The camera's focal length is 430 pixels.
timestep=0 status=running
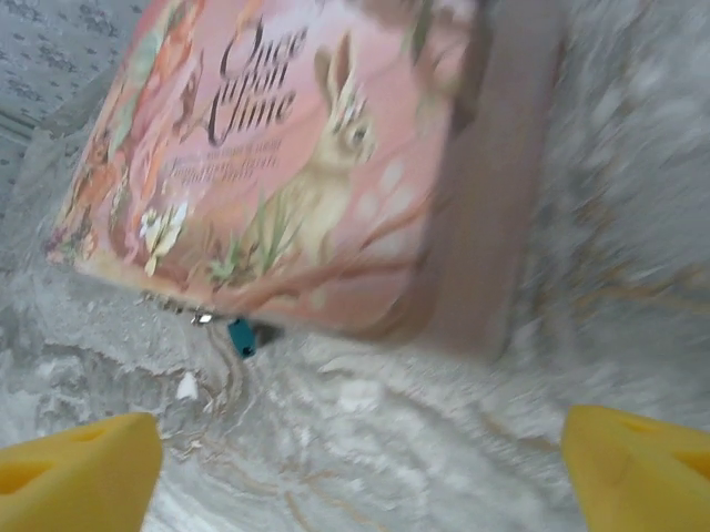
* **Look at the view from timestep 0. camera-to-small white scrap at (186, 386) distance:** 27.3cm
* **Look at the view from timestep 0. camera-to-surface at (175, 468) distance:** 25.8cm
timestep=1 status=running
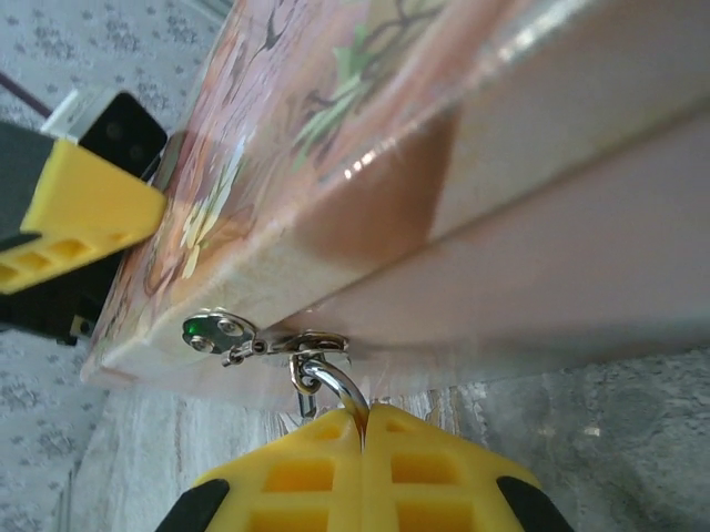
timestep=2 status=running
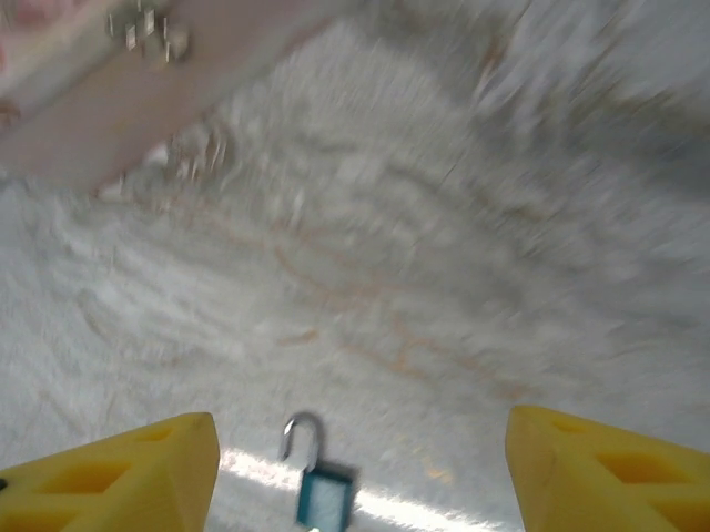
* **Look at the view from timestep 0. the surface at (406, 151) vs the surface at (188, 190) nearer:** The surface at (406, 151)
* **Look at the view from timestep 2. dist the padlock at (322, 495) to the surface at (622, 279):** 16.5cm
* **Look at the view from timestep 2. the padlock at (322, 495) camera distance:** 20.4cm
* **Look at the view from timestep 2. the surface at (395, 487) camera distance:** 19.4cm
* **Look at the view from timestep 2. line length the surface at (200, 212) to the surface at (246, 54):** 8.8cm
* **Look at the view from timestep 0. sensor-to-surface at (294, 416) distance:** 21.7cm
